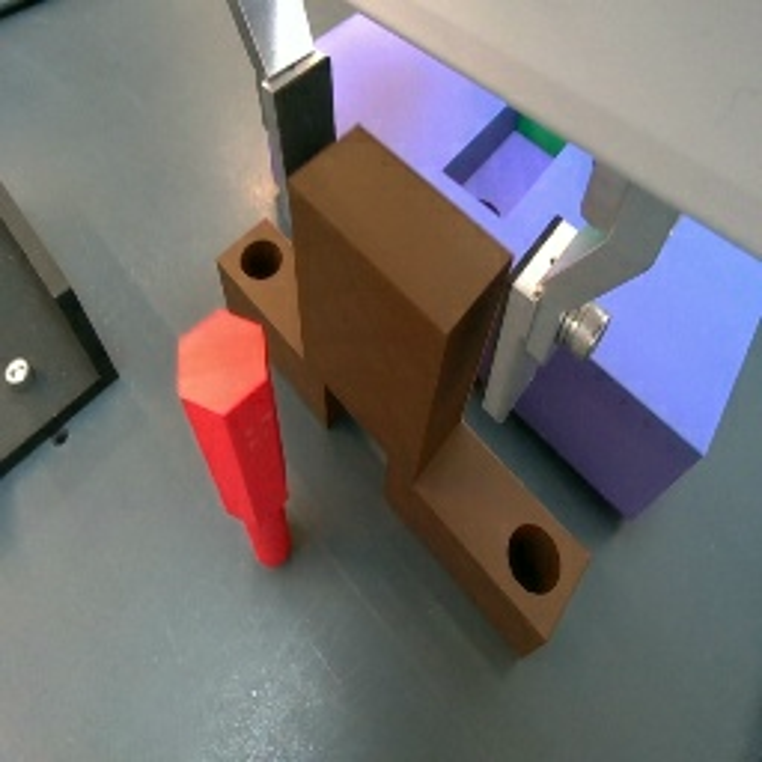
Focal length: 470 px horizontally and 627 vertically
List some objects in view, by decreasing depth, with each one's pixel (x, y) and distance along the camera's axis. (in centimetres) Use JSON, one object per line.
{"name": "black plate", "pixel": [43, 319], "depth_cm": 22.3}
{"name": "purple plastic block", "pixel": [632, 418], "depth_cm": 17.0}
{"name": "red hexagonal peg", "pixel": [224, 388], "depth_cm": 10.5}

